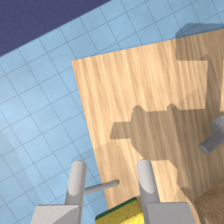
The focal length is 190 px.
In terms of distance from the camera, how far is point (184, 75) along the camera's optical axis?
24.0 centimetres

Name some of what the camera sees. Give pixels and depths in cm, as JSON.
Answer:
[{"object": "bolt", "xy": [222, 134], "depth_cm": 22.6}]

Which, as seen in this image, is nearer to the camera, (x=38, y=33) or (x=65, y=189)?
(x=65, y=189)

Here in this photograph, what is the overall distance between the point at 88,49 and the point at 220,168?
0.237 meters

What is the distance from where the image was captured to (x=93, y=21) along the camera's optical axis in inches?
8.72

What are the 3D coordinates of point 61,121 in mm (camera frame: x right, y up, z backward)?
(-62, -12, -227)

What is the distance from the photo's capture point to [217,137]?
0.226 m

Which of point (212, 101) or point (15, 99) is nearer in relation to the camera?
point (15, 99)

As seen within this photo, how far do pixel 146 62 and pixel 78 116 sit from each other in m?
0.108

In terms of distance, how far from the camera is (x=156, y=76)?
23.5cm

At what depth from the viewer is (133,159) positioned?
241 mm

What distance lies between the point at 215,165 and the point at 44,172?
0.227 m

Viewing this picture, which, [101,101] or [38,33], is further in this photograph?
[38,33]

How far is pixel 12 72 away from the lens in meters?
0.215

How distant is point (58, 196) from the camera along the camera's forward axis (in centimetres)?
23.4

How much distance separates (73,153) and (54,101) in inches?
2.70

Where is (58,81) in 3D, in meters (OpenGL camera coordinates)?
(-0.064, 0.037, -0.222)

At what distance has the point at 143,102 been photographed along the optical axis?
0.236 meters
